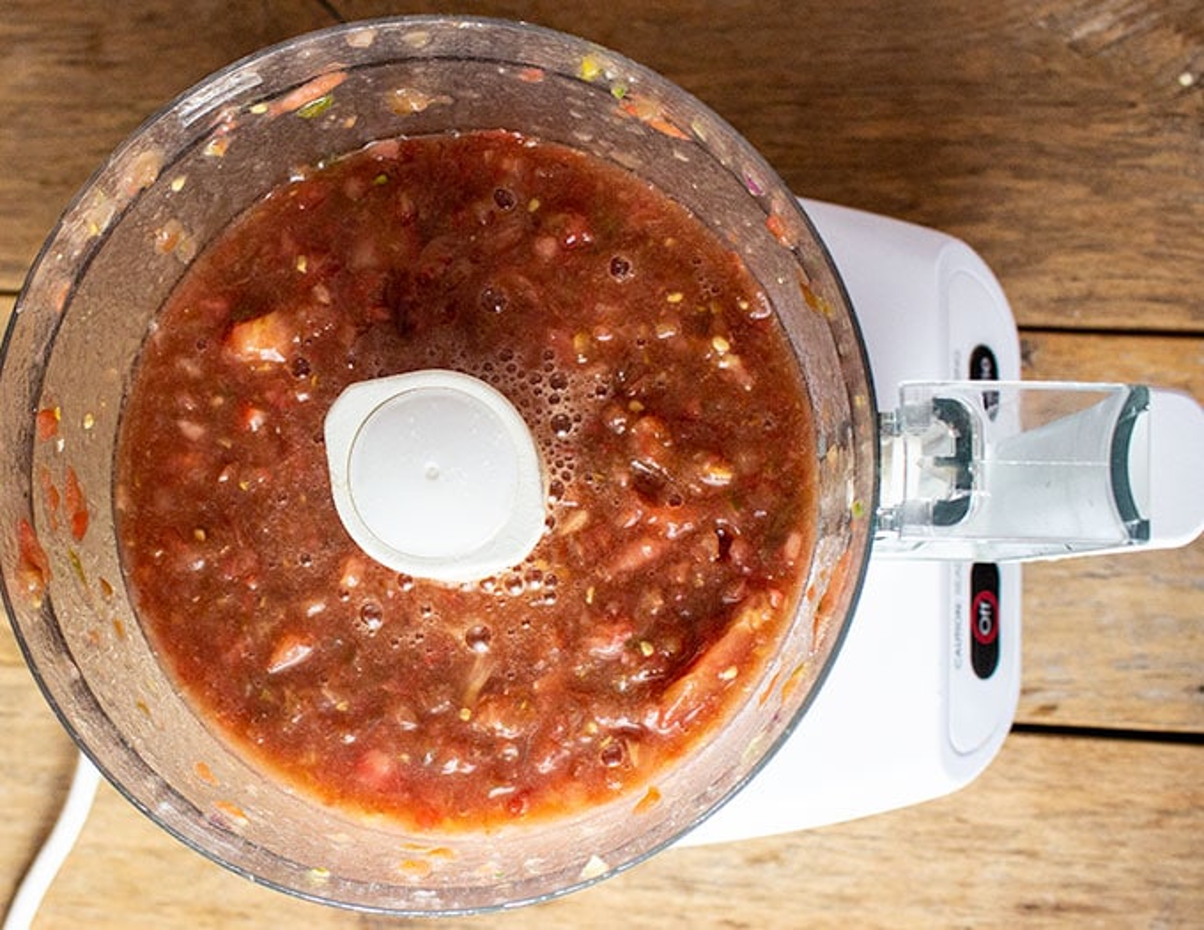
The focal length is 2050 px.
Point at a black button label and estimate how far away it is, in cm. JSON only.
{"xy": [985, 619], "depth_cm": 51.2}
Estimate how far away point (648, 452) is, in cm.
46.4
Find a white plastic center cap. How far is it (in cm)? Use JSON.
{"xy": [434, 475], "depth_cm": 43.9}
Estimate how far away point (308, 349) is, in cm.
46.8
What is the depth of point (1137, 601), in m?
0.551
